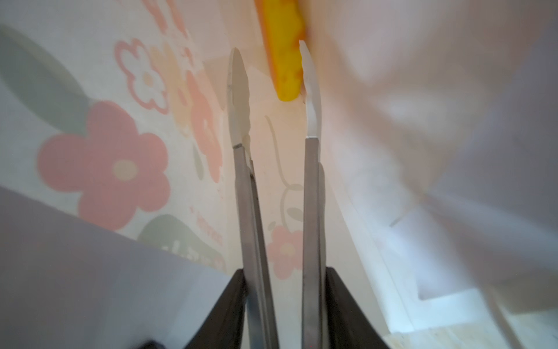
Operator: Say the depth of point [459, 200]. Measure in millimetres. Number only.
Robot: 93
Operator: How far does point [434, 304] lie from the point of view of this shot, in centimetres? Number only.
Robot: 11.6
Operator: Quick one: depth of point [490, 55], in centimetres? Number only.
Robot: 7.4
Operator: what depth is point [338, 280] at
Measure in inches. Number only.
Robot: 3.1
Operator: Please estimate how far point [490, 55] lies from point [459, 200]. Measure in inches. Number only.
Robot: 2.3
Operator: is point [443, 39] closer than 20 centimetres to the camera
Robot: yep
